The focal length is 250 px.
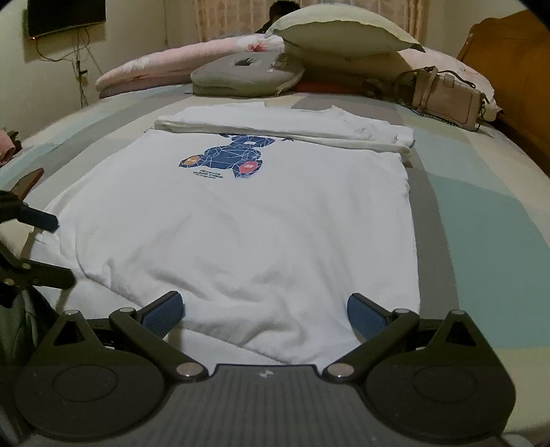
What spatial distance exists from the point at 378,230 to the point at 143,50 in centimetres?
267.2

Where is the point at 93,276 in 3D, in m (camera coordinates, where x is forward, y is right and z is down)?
(0.165, -0.134, 0.032)

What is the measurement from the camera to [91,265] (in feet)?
0.563

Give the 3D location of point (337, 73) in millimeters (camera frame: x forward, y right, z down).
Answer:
(698, 238, -534)

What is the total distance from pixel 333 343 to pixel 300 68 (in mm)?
778

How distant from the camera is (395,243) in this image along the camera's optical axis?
0.589ft

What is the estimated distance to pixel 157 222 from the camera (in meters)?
0.208

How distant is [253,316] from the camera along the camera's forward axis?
0.137 m

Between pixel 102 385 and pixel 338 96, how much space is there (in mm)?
745

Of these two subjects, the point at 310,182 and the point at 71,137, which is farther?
the point at 71,137

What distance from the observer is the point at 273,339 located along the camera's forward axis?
129 mm

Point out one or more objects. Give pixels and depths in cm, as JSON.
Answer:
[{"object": "beige handbag", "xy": [447, 96], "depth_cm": 49.4}, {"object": "pale pillow", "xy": [340, 36], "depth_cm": 52.9}, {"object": "grey cushion", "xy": [241, 77], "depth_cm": 57.8}, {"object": "bed", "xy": [481, 213], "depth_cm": 21.2}]

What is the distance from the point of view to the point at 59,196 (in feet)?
0.829

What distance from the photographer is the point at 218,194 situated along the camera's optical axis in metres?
0.237

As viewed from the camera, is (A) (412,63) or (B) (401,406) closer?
(B) (401,406)

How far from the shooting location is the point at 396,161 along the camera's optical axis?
0.884 feet

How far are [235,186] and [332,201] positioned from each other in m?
0.094
